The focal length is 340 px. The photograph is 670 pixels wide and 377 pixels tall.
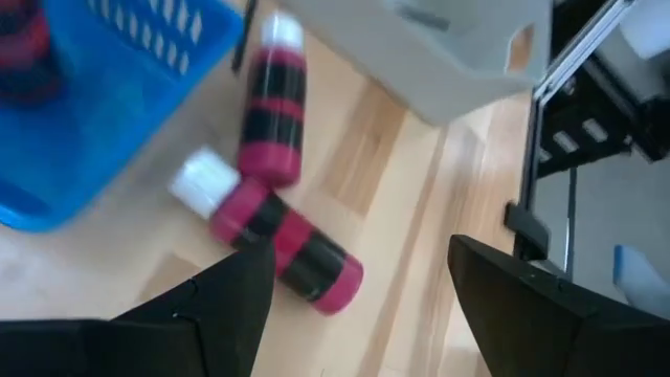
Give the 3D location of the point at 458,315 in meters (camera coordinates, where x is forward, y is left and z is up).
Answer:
(0.238, -0.085, -0.087)

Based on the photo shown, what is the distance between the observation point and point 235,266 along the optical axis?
81 mm

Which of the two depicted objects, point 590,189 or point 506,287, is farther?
point 590,189

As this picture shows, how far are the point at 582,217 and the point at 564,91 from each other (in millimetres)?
2066

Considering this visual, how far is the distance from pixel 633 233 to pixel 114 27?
318.4cm

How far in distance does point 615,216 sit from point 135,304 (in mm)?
3011

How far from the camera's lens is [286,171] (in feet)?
0.549

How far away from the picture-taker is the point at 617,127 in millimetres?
498

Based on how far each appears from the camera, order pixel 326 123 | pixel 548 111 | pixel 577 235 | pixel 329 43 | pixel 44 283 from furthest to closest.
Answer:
pixel 577 235
pixel 548 111
pixel 329 43
pixel 326 123
pixel 44 283

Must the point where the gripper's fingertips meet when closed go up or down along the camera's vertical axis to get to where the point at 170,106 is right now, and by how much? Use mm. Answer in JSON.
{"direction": "up", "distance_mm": 49}

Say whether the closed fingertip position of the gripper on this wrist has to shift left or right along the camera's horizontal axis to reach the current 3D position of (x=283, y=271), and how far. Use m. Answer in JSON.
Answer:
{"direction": "left", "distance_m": 0.035}

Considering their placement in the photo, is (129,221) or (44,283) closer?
(44,283)

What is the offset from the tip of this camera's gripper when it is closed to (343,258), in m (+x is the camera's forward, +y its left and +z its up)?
(0.059, 0.007, -0.014)

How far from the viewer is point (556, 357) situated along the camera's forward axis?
0.207 ft

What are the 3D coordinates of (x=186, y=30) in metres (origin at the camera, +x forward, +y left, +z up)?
(0.156, 0.070, 0.075)

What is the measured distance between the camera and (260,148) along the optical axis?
16.4 cm

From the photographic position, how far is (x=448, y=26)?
1.074ft

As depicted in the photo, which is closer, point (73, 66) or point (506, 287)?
point (506, 287)

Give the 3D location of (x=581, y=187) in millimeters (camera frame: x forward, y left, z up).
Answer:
(2209, -1609, 24)

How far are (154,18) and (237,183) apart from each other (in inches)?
3.43

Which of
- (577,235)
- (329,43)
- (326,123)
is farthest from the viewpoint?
(577,235)

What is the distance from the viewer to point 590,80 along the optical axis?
465 mm

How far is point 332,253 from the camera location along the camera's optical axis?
0.542 ft

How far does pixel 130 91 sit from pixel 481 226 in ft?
0.851

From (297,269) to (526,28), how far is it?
272 millimetres

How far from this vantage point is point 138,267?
0.494ft

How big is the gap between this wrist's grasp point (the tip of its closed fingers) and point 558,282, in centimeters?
5.3
